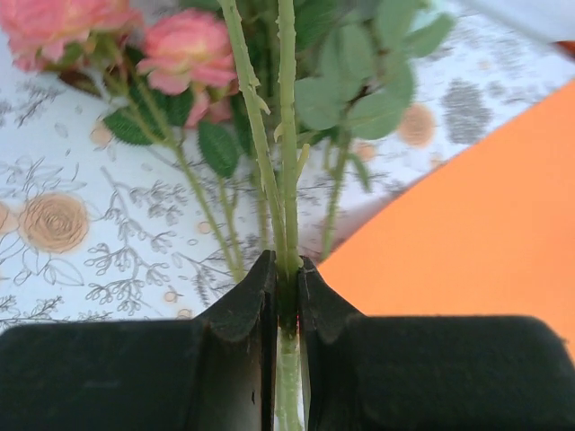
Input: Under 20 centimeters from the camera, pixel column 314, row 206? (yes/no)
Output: No
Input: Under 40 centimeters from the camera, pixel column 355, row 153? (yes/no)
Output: Yes
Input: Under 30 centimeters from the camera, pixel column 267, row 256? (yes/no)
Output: Yes
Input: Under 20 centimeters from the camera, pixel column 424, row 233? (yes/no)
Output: No
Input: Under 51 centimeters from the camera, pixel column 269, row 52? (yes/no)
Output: Yes
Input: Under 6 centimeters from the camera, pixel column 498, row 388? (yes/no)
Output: Yes
